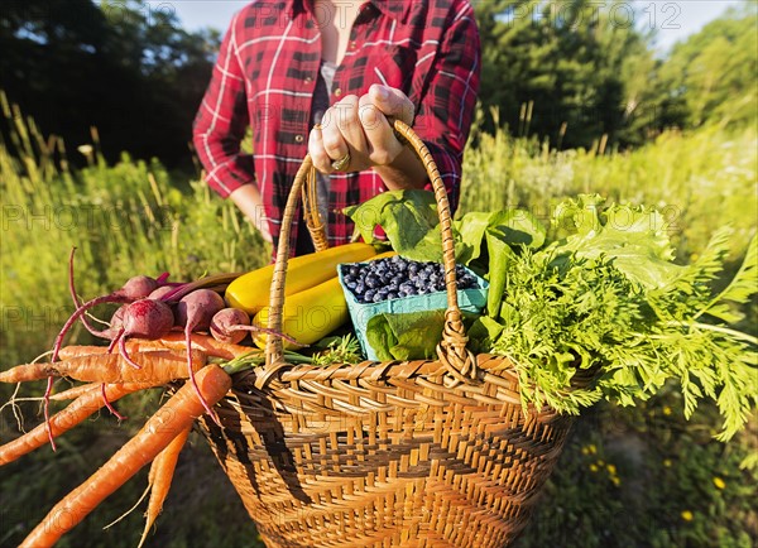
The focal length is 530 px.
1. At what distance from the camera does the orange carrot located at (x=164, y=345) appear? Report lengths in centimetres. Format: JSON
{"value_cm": 45.9}
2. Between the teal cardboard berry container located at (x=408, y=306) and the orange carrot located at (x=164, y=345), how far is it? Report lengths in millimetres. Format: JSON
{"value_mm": 216}
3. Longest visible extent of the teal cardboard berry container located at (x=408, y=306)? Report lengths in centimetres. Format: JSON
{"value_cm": 10.9}
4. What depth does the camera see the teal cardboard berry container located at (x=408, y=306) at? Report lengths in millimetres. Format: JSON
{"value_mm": 415}
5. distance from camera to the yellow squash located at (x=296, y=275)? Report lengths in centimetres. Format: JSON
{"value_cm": 49.4}
